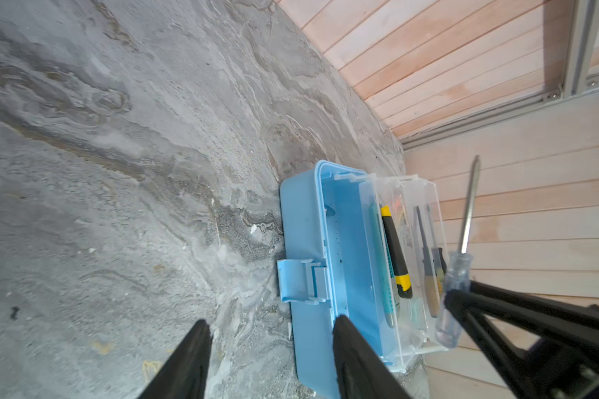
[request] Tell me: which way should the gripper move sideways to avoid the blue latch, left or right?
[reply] Left.
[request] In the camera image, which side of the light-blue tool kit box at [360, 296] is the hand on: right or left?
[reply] Left.
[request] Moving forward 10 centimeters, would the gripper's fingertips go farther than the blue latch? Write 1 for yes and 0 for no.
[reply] 0
